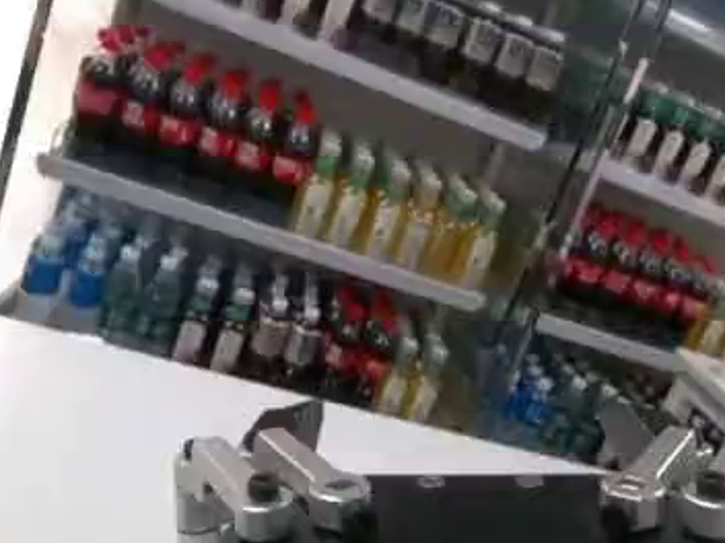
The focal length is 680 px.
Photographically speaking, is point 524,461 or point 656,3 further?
point 656,3

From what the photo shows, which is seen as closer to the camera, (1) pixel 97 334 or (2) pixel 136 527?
(2) pixel 136 527

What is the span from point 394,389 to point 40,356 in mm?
985

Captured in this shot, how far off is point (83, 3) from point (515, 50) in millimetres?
1018

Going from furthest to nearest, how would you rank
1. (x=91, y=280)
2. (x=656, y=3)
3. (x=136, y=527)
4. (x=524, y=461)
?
(x=91, y=280)
(x=656, y=3)
(x=524, y=461)
(x=136, y=527)

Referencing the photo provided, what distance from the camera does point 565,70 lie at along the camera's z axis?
4.487 feet

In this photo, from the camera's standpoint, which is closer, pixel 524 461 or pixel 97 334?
pixel 524 461

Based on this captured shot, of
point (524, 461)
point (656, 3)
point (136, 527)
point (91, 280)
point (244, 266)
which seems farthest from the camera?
point (244, 266)

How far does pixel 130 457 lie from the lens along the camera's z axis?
473 mm

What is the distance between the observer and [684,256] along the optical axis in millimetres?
1517

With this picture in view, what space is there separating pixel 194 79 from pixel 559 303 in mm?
886

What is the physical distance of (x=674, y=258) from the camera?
149.6 centimetres

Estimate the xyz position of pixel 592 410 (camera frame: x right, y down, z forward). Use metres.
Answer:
(0.532, 0.321, 1.539)

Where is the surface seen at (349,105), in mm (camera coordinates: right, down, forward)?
(-28, -392, 1605)

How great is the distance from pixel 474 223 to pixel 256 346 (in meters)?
0.511

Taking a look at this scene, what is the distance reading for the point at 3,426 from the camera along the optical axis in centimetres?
46.0

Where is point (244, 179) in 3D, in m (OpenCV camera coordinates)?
(-0.225, -0.178, 1.333)

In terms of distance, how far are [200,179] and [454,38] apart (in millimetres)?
565

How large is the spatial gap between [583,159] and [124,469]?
1.023 metres

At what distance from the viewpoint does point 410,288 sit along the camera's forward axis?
1384 millimetres

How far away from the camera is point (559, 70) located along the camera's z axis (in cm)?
137.2

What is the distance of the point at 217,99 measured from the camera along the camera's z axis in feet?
4.221

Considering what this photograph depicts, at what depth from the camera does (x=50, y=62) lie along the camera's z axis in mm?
1598
